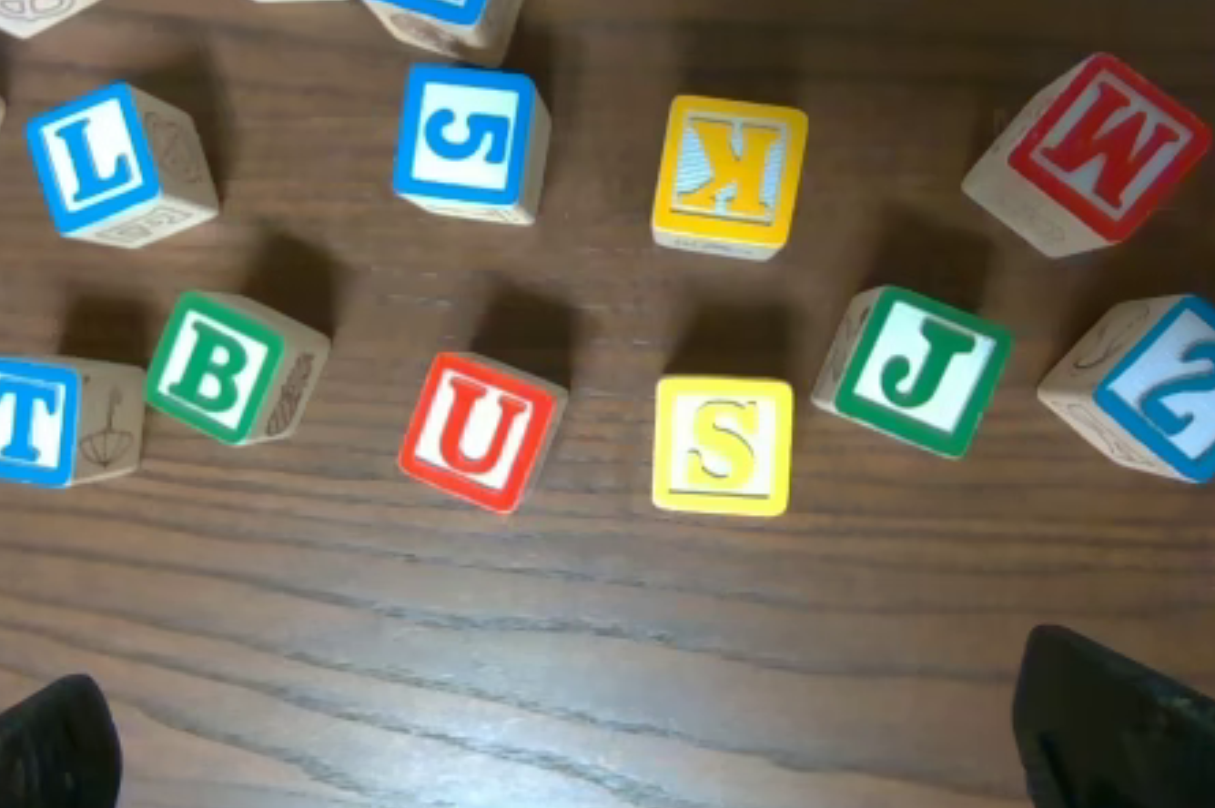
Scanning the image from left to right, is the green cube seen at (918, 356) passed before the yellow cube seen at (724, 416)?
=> no
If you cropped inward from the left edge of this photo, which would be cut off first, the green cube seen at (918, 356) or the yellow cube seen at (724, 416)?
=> the yellow cube
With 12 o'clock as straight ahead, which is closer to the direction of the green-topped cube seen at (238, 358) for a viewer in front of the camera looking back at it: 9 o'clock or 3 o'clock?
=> 3 o'clock
